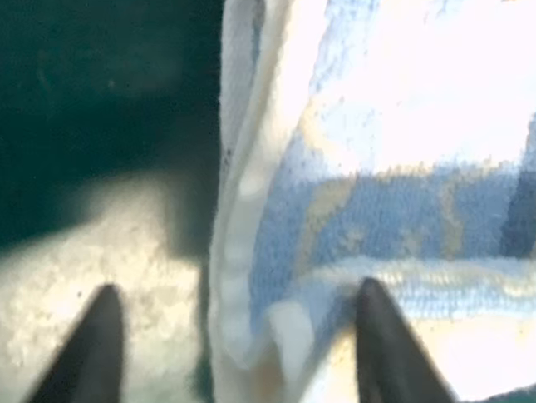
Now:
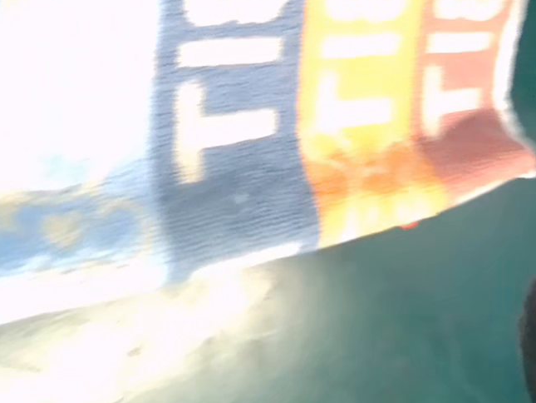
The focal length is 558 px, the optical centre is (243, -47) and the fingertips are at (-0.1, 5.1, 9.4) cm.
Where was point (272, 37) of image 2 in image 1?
out of view
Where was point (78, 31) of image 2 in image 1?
[458, 84]
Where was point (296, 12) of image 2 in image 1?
out of view
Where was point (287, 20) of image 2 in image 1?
out of view
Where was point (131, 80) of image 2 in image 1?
[495, 154]
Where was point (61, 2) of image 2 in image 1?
[449, 39]
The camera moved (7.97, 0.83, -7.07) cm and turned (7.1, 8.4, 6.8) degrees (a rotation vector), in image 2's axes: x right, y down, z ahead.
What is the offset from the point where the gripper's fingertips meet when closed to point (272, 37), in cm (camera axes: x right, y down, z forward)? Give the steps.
Match in image 1: out of view, so can't triangulate
Depth ≈ 21.2 cm
Right of the camera ≈ 1.1 cm
Down from the camera ≈ 3.0 cm
Offset = (right, down, depth) - fingertips = (1.1, 3.0, 21.2) - (-0.1, 5.1, 9.4) = (1.2, -2.1, 11.8) cm
Is that point where the fingertips would close? no
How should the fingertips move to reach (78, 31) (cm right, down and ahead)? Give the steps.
Match in image 1: (458, 84)
Lens distortion: small
Corrected for the turn = (458, 84) rotated by (-7.1, -8.4, -6.8) degrees = (392, 130)
Disparity in x = 392 - 78 = 314 px
Pixels from centre = 392 - 243 = 149 px
Depth = (focal length * move right - pixels from centre * move ahead) / disparity = (558 * 7.97 - 149 * (-7.07)) / 314 = (4447.26 - (-1053.43)) / 314 = 5500.69 / 314 = 17.5 cm
Right of the camera = (x - centre x) * depth / focal length = (78 - 243) * 17.5 / 558 = -5.2 cm
Down from the camera = (y - centre y) * depth / focal length = (31 - (-47)) * 17.5 / 558 = 2.4 cm
Offset = (right, down, depth) - fingertips = (-5.2, 2.4, 17.5) - (-0.1, 5.1, 9.4) = (-5.1, -2.7, 8.1) cm
Is that point where the fingertips would close? no
